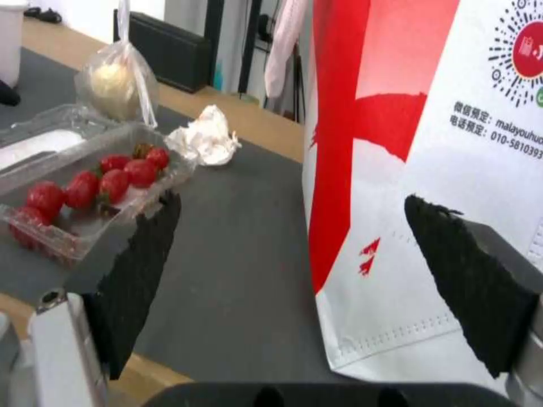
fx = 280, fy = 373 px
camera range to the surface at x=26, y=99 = 40 cm.
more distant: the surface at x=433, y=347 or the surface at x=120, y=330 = The surface at x=433, y=347.
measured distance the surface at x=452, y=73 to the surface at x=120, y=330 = 19 cm.
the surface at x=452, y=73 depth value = 16 cm.
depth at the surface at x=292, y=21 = 23 cm.
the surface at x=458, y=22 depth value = 15 cm.
